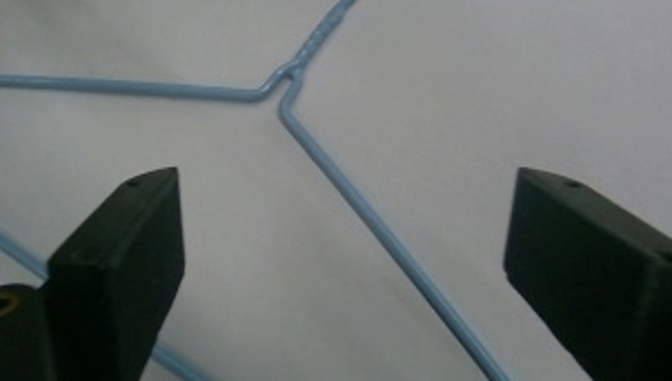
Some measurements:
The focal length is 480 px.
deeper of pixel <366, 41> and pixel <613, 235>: Pixel <366, 41>.
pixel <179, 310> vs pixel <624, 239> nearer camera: Pixel <624, 239>.
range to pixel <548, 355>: 0.16 m.
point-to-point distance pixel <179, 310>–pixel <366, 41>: 0.13 m.
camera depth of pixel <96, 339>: 0.07 m.
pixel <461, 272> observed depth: 0.17 m.
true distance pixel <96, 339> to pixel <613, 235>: 0.08 m.
